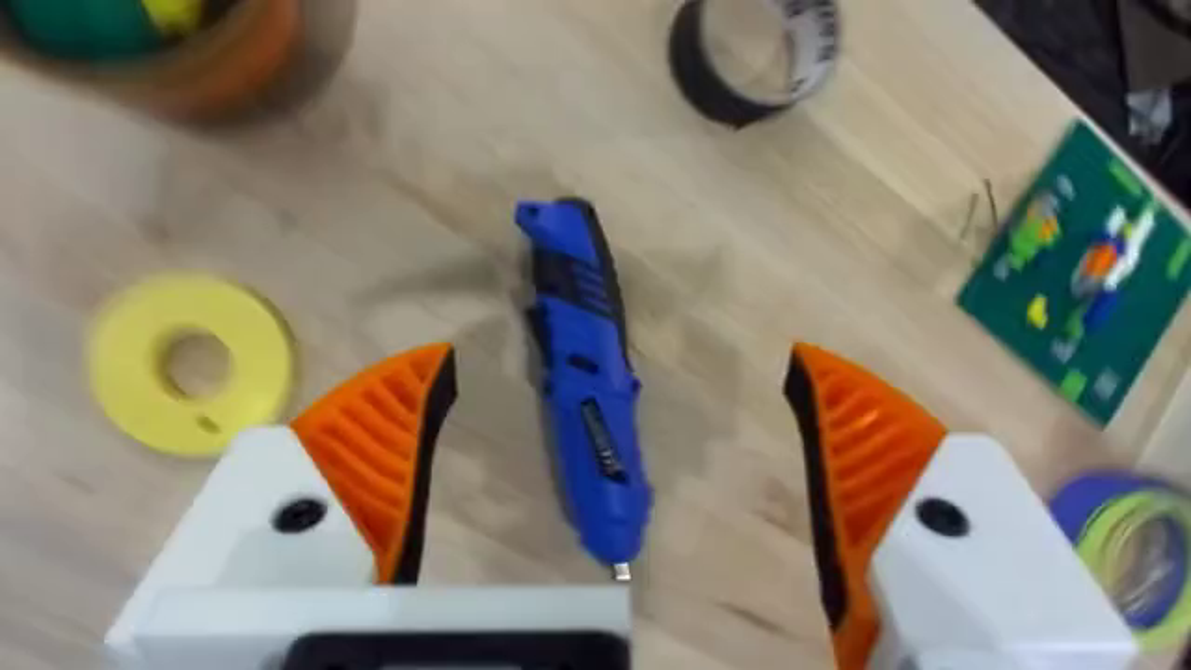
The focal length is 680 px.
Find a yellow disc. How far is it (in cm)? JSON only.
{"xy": [179, 306], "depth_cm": 33.5}
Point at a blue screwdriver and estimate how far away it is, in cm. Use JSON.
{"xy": [577, 313], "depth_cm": 36.1}
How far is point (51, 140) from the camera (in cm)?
32.7
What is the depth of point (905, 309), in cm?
45.7
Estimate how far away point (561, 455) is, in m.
0.38
